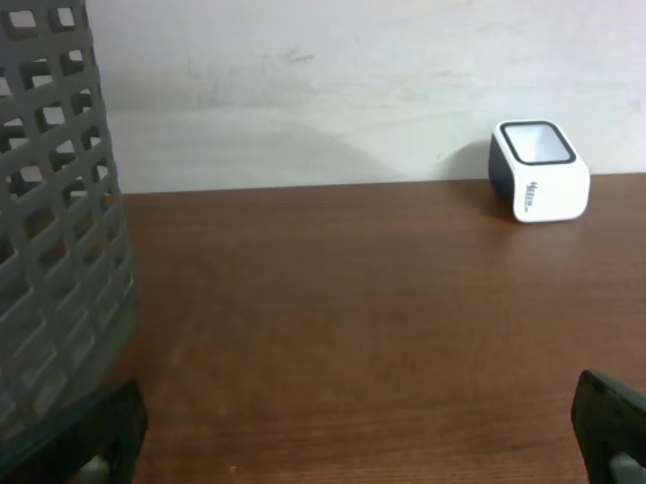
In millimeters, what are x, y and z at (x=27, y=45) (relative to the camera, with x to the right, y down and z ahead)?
(-151, -101, 236)

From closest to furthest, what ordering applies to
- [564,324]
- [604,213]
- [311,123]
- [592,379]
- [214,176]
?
[592,379]
[564,324]
[604,213]
[311,123]
[214,176]

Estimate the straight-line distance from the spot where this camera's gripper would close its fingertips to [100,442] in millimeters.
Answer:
50

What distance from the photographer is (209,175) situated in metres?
0.64

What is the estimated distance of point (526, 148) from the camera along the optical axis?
50.2 cm

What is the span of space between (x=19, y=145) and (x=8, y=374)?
0.372 feet

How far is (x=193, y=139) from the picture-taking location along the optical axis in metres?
0.61

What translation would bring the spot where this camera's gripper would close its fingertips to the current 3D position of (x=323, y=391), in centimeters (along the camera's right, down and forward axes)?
(-0.7, 7.2, 21.5)

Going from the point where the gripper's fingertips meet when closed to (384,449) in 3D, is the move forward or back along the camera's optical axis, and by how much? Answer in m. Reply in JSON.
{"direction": "forward", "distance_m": 0.171}

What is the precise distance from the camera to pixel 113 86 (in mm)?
586

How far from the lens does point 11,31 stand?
0.23m

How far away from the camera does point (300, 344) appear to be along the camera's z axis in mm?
352

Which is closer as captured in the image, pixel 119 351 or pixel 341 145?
pixel 119 351

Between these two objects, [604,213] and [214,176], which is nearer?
[604,213]

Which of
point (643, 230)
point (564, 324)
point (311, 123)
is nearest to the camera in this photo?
point (564, 324)

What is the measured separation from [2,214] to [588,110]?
2.100 ft

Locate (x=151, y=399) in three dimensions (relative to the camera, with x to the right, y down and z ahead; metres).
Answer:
(-0.120, 0.111, 0.318)

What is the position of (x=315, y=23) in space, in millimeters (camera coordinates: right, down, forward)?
(-8, -266, 533)

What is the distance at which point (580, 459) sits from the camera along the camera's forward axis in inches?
9.68

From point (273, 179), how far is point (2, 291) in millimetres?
435

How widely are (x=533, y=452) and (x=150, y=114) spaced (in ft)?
1.91

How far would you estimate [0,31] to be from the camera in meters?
0.22

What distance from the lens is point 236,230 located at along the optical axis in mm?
528

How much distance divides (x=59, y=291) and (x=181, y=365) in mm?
112

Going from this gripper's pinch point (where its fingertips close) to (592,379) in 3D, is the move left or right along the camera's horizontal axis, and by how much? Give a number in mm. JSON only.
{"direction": "right", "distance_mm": 47}

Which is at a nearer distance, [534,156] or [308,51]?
[534,156]

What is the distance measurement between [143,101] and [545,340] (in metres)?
0.55
